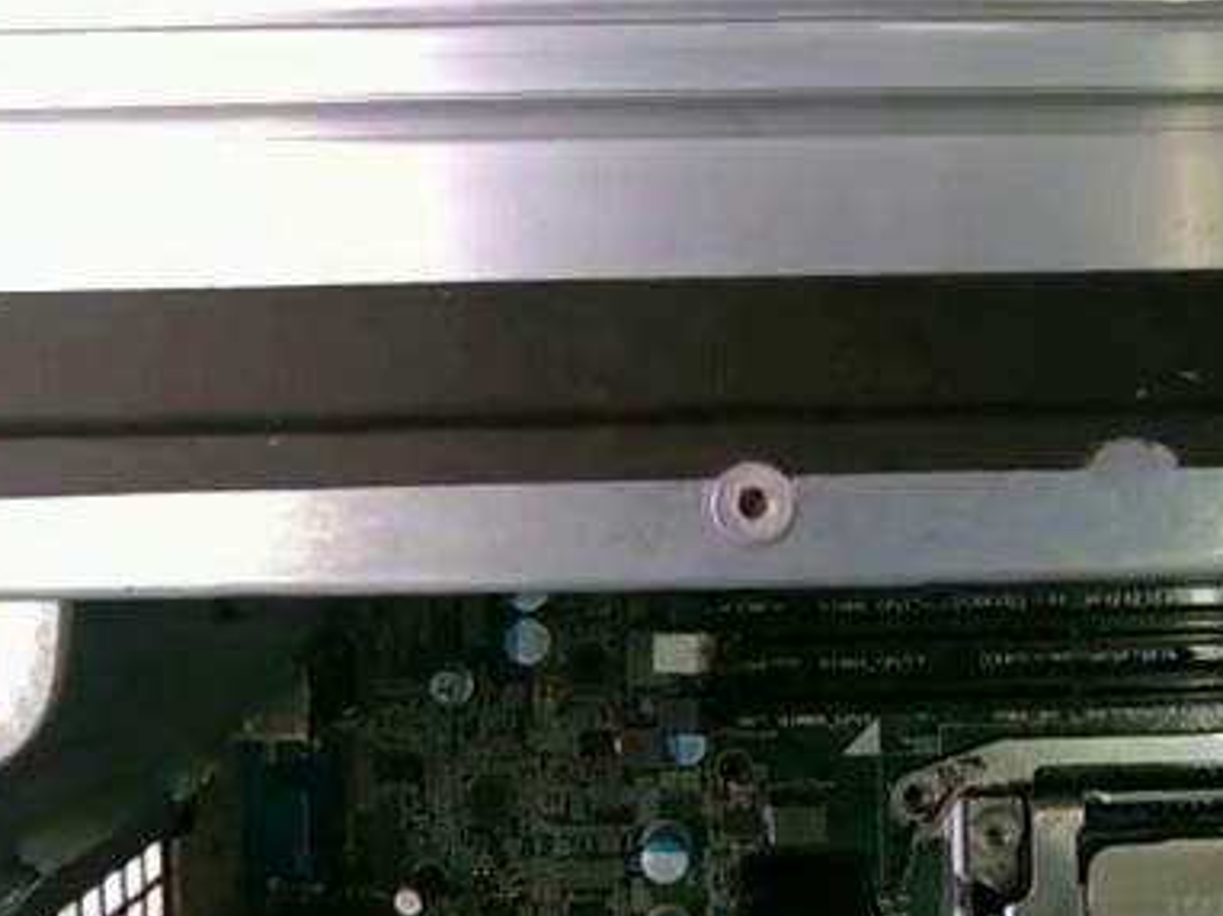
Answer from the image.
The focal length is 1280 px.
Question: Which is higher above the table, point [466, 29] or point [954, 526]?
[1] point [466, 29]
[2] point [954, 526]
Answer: 2

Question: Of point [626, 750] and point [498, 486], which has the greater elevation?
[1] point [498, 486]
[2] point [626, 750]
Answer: 1

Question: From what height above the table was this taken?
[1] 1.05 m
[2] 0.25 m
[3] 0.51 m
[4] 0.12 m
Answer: 2

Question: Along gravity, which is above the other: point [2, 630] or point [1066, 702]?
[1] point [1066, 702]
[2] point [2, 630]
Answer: 2

